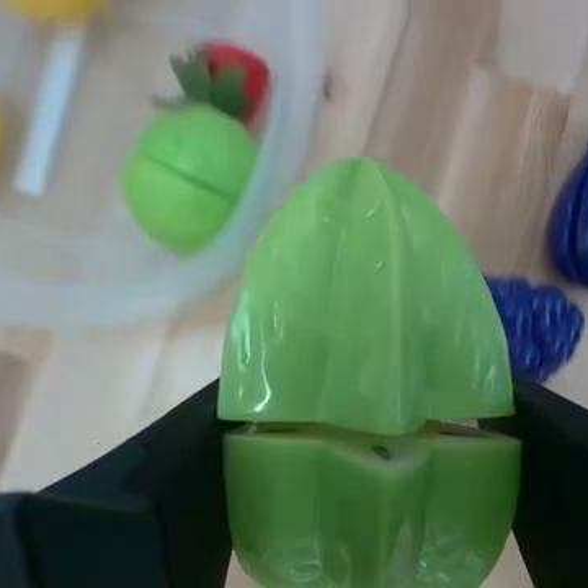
1. Give the straight-line distance between the translucent whitish tupperware and the tool tip. No need to be exact.
From the end effector fingertips to the translucent whitish tupperware it is 16 cm.
2. Determine the left-right offset of the vegetable at (195, 154) from the fingertips. No need to be exact.
Seen from the wrist camera, the vegetable at (195, 154) is offset from the fingertips by 5 cm to the left.
3. How far must I push the gripper forward so the fingertips line up with the vegetable at (195, 154)? No need to be exact.
The forward offset of the vegetable at (195, 154) from the gripper's fingertips along the approach axis is 8 cm.
4. Please tell me if, in the camera image, the end effector must shift up or down to be aimed at the vegetable at (195, 154).
The gripper, to aim squarely at the vegetable at (195, 154), must move in the image up.
